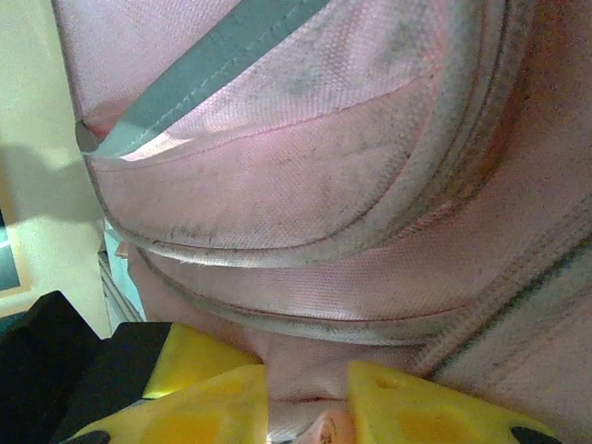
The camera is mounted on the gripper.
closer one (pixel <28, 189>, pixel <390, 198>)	Pixel <390, 198>.
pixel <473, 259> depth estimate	3 in.
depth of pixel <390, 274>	4 in.
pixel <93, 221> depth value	26 in.
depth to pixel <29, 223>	24 in.
